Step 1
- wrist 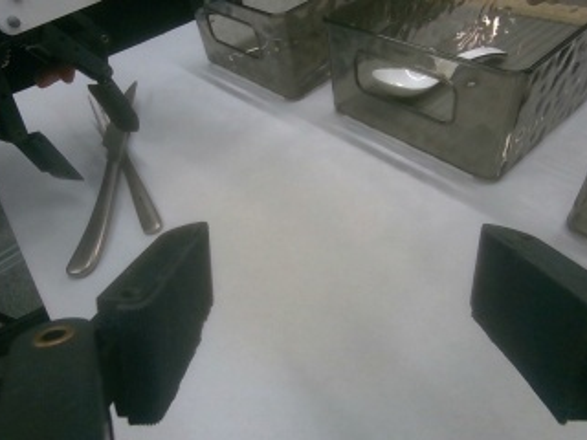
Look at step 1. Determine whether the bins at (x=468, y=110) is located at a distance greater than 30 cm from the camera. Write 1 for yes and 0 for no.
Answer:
0
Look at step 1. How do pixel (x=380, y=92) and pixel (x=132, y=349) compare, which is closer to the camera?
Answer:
pixel (x=132, y=349)
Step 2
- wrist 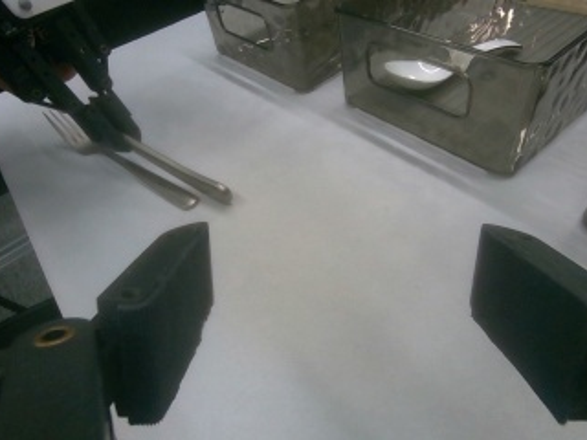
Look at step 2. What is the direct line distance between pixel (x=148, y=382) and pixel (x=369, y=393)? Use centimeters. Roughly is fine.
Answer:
13
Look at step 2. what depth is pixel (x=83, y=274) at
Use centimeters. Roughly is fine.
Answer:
25
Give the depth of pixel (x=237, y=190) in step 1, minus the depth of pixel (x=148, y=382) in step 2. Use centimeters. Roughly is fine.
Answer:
22
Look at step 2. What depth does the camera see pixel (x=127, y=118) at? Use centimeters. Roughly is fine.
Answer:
30
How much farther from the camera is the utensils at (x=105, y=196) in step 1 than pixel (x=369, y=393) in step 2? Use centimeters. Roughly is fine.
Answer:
13
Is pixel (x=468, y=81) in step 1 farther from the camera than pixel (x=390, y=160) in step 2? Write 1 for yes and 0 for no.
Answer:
0
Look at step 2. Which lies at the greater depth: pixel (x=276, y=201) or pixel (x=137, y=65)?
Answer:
pixel (x=137, y=65)
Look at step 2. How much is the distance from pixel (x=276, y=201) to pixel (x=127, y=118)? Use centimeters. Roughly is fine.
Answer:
13
